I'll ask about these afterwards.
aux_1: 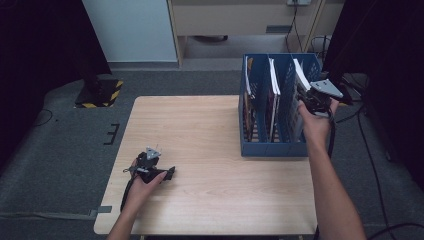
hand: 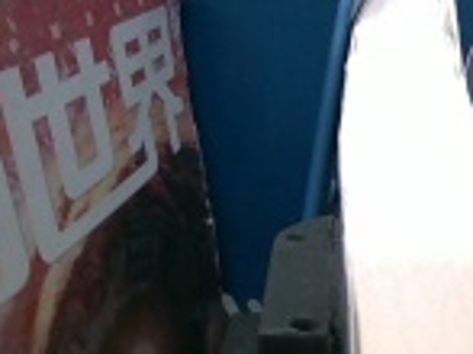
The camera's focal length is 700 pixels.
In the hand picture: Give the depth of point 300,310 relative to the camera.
8.6 centimeters.
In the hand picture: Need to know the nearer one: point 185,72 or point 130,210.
Point 130,210.
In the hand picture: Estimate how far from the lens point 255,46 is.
22.0 centimeters.
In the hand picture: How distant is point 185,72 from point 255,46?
2.3 centimeters.
